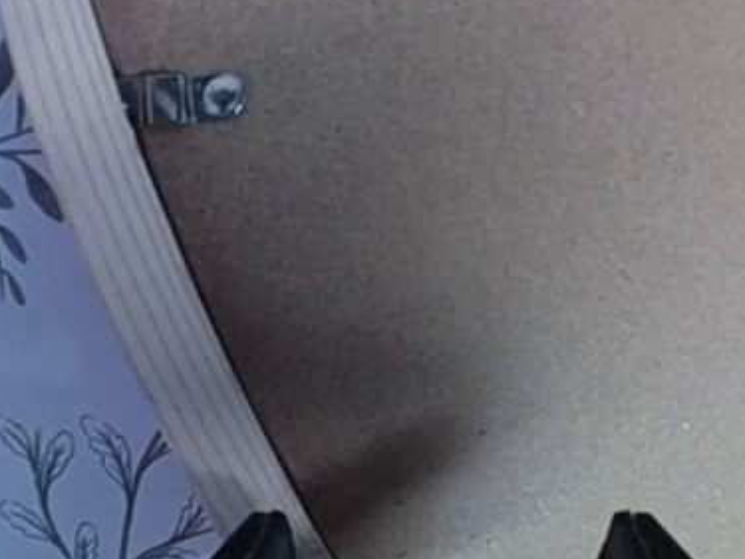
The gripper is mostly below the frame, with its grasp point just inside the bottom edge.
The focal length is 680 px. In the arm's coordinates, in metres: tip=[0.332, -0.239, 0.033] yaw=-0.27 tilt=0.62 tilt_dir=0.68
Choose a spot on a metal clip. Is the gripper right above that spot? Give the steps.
Metal clip: pixel (161, 98)
Where the gripper would land: (400, 492)
Gap right in the picture ≈ -0.041 m
Gap up in the picture ≈ 0.070 m
Picture right, in the arm's axes = (cos(yaw), sin(yaw)) = (cos(-0.27), sin(-0.27)) = (0.964, -0.267)
Picture up, in the arm's axes = (-sin(yaw), cos(yaw)) = (0.267, 0.964)
Move = gap right · picture right + gap up · picture up = -0.041 · (0.964, -0.267) + 0.070 · (0.267, 0.964) = (-0.021, 0.078) m
New position = tip + move = (0.332, -0.239) + (-0.021, 0.078) = (0.311, -0.161) m
Distance to move = √((-0.021)² + 0.078²) = 0.081 m
Lined up (within 0.02 m)? 0.081 ≥ 0.02, so no
